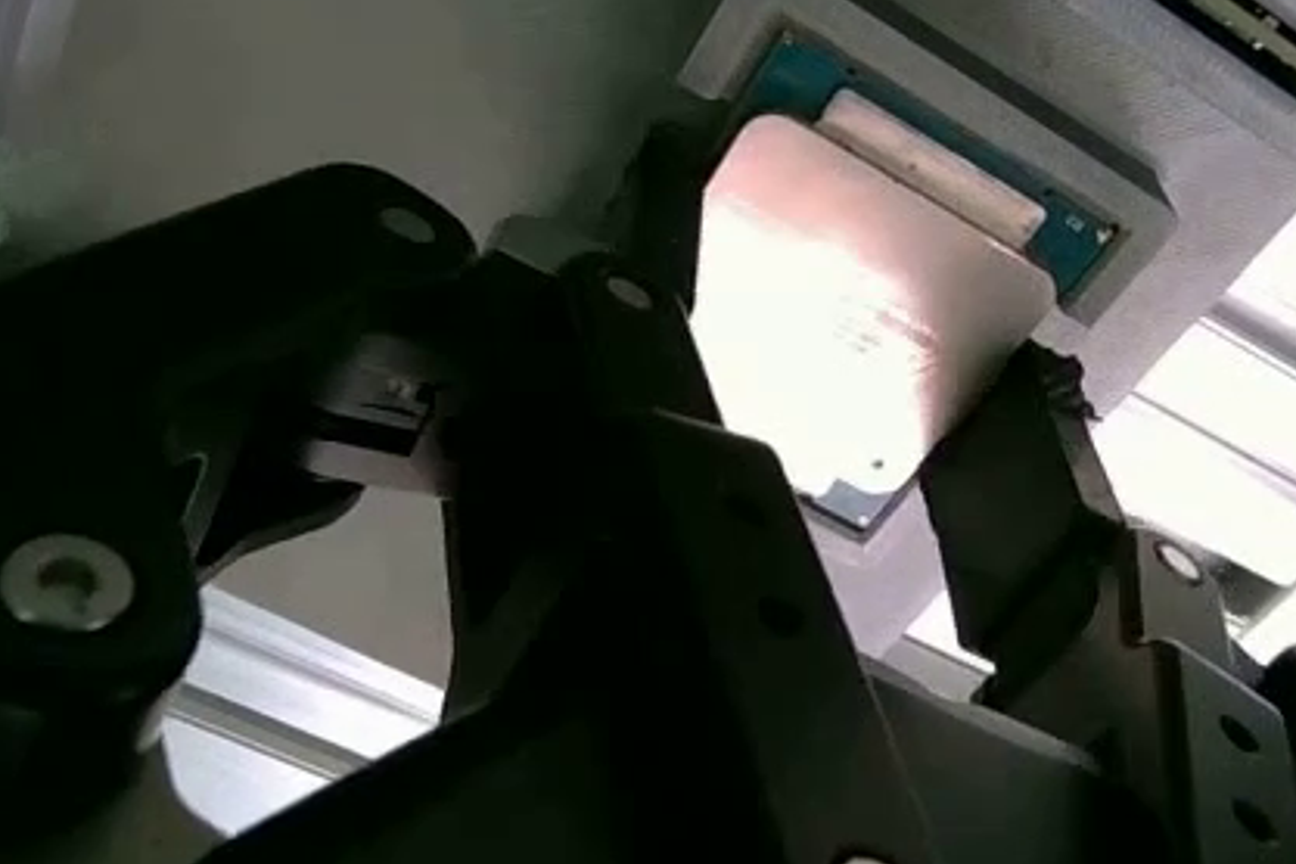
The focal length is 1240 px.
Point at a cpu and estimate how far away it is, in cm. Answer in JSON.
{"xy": [859, 306], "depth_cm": 14.5}
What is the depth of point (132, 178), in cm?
16.1
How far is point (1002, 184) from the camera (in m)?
0.141
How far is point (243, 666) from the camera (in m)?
0.219
